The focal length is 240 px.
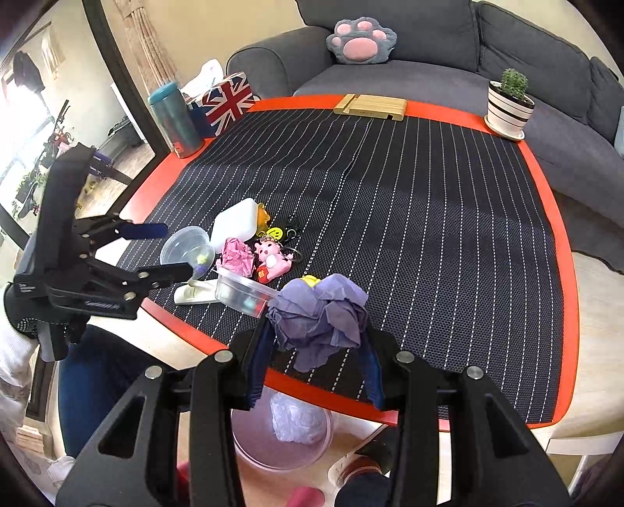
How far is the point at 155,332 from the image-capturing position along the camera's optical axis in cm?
77.9

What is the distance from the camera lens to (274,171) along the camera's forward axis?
310 mm

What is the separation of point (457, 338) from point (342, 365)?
0.321 feet

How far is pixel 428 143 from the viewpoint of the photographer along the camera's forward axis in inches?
11.96

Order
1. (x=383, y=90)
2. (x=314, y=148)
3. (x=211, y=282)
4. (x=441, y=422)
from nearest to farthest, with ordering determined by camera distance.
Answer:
(x=441, y=422) < (x=211, y=282) < (x=314, y=148) < (x=383, y=90)

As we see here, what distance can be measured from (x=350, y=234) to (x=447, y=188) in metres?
0.138

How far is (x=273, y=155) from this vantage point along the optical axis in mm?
345

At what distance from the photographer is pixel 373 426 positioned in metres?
0.495

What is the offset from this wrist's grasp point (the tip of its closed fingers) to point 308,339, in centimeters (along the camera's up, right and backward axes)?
(-0.2, -0.3, 2.8)

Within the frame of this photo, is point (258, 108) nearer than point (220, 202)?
No

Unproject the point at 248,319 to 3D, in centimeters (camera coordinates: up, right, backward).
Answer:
(-6.0, -5.7, -20.6)

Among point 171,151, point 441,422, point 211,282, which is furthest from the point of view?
point 171,151

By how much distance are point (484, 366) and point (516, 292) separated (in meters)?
0.082

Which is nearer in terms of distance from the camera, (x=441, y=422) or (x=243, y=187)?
(x=441, y=422)

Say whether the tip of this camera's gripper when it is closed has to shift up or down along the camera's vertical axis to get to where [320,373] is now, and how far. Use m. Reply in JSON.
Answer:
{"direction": "down", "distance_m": 0.057}

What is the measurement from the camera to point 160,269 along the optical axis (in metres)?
0.165

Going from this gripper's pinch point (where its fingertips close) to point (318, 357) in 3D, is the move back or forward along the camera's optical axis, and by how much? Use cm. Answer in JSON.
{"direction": "back", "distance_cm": 2.1}

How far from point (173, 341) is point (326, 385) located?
0.814m

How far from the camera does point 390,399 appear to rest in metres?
0.064

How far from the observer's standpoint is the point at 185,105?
0.348 meters

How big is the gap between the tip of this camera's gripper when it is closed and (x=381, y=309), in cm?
8.6

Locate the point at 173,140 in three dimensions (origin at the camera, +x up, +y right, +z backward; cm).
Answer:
(22.3, -27.7, -38.2)

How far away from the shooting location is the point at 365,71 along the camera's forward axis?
0.652 meters

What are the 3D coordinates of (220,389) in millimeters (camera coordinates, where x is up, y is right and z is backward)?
(-42, -28, -61)

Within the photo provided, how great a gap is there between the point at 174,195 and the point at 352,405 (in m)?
0.387

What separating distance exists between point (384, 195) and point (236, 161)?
0.775 feet
